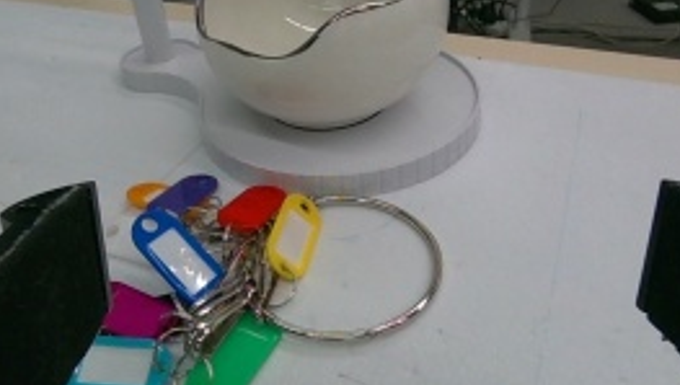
**Find any key tags and give the pixel.**
195,288

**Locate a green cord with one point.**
I can't spot any green cord.

**Could you estimate how far pixel 138,151 is from the camera in centimetres? Tell me briefly.**
That's 32.7 centimeters.

**distance pixel 122,249 and pixel 275,239
Report lengths in centimetres. Tell me briefly.**
About 7.7 centimeters, straight-line.

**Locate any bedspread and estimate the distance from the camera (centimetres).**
I can't spot any bedspread.

